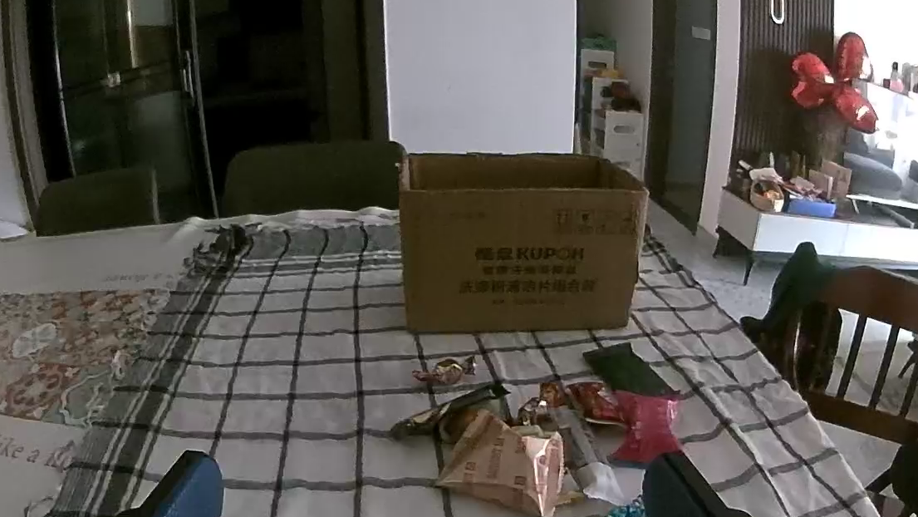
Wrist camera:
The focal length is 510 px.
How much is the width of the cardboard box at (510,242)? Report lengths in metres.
0.223 m
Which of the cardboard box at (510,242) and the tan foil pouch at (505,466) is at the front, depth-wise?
the tan foil pouch
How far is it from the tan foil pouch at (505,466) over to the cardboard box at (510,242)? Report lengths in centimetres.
21.5 cm
